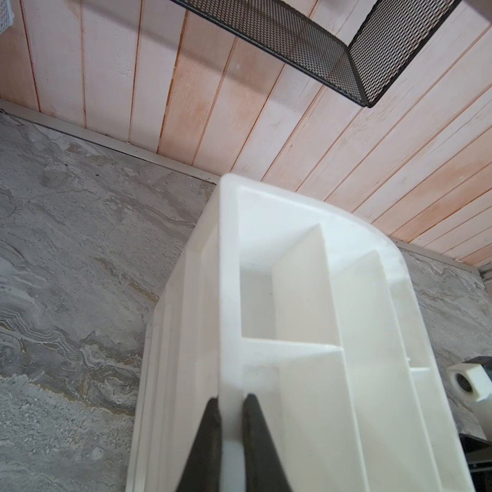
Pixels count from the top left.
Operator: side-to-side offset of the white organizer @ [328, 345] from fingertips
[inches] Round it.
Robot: 2 in right.
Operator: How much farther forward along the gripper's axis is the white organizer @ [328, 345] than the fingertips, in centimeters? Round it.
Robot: Approximately 5 cm.
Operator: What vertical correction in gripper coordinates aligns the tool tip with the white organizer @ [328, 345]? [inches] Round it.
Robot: 1 in down.
